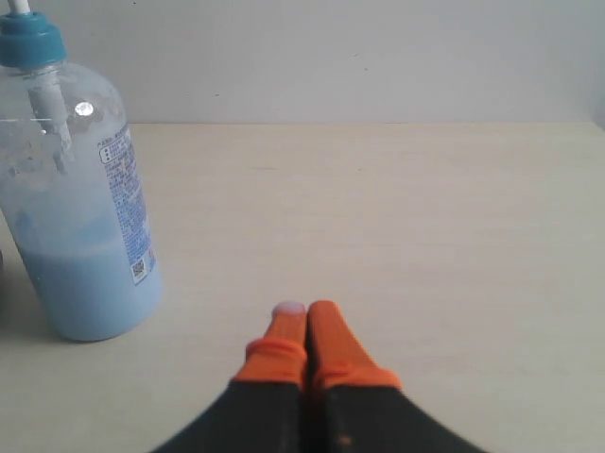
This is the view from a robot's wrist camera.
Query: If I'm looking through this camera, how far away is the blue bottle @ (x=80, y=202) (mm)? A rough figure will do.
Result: about 280 mm
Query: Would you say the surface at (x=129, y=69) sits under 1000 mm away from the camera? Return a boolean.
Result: true
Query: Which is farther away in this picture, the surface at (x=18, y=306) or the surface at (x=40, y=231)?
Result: the surface at (x=18, y=306)
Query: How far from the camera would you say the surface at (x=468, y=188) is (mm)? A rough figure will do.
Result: about 535 mm
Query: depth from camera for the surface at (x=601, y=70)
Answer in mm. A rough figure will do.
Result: about 645 mm
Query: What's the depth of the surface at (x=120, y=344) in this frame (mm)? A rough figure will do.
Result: about 344 mm
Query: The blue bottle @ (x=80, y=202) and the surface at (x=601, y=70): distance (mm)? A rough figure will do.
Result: about 681 mm
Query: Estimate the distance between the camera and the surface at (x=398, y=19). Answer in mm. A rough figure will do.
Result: about 608 mm
